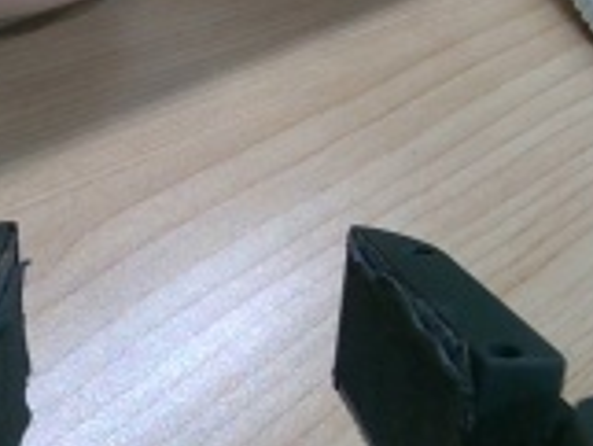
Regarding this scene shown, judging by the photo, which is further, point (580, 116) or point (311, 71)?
point (580, 116)

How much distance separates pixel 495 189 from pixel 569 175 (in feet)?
0.098

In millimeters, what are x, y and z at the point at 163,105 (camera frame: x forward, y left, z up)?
(230, 38, 34)

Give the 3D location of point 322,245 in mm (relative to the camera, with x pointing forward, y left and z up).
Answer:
(218, -6, -6)

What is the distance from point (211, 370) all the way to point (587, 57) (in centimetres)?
20.2

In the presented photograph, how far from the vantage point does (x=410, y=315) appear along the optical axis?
0.095 meters

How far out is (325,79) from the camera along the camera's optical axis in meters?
0.260

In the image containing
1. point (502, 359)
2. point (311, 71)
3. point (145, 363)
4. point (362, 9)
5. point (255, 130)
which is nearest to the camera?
point (502, 359)

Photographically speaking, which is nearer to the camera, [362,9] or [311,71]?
[311,71]

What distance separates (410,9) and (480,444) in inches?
9.34

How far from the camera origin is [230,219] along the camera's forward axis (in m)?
0.212

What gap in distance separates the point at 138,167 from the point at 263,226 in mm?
37

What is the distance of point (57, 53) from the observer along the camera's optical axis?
0.228 m

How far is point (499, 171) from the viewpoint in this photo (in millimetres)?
262

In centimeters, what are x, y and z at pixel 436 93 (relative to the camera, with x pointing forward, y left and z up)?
(27.4, -4.2, 4.0)

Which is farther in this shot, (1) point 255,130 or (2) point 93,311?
(1) point 255,130

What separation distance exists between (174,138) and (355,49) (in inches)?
3.13

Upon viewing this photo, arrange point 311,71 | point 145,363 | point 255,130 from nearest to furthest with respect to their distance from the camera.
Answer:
point 145,363 < point 255,130 < point 311,71

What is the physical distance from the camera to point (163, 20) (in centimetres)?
25.2

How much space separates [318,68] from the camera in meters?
0.262

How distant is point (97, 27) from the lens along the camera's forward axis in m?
0.240

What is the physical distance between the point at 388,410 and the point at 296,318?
0.100 metres

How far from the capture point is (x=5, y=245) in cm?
10.0
